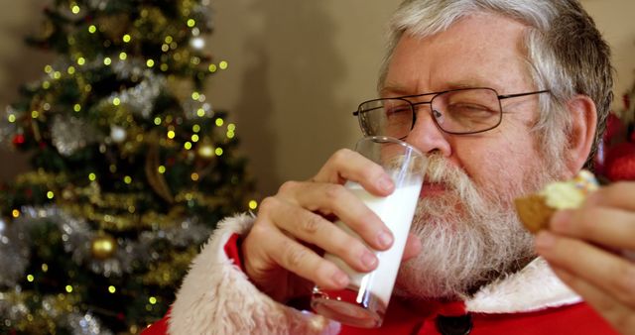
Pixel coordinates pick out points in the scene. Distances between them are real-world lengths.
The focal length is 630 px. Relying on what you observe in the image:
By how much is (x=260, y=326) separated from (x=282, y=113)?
7.41 feet

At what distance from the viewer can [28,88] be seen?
2377 millimetres

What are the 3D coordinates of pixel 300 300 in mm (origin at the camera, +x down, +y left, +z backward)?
(237, 31, -1115)

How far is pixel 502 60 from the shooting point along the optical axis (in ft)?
4.03

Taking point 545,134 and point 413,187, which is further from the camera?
point 545,134

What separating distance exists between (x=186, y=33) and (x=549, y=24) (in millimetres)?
1597

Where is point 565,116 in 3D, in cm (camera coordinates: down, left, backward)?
(-10, -49, -125)

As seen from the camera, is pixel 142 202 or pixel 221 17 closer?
pixel 142 202

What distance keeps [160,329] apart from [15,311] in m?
1.25

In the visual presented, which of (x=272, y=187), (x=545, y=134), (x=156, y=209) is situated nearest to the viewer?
(x=545, y=134)

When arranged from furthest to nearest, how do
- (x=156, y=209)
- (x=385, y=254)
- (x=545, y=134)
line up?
(x=156, y=209), (x=545, y=134), (x=385, y=254)

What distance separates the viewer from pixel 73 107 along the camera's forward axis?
7.47ft

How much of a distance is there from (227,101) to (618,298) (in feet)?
10.1

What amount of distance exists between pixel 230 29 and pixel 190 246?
4.98 feet

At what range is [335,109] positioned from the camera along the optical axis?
2.87 m

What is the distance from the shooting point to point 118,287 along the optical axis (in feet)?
7.66

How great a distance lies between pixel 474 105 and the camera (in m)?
1.20

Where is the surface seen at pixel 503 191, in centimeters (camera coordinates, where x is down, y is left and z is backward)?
(5, -34, -117)

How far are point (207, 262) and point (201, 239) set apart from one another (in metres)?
1.33

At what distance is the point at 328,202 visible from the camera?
88cm

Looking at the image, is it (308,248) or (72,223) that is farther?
(72,223)

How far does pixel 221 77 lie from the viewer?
348cm

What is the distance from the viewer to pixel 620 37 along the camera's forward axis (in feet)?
6.59
